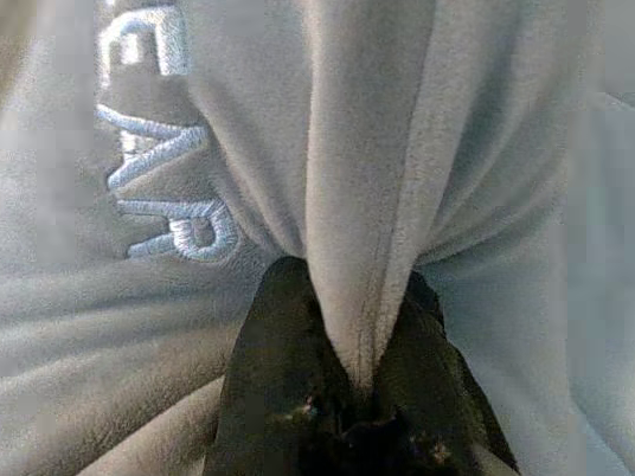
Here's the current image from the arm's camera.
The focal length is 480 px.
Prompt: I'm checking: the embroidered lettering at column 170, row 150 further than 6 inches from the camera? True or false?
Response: false

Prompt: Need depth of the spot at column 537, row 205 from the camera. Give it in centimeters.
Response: 8.5 centimeters

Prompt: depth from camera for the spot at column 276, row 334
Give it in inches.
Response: 2.6 inches

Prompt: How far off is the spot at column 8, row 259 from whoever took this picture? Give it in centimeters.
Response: 11.4 centimeters

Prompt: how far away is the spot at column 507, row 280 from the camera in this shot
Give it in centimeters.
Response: 9.9 centimeters

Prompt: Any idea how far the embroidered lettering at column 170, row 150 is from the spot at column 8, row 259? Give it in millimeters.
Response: 57 millimeters

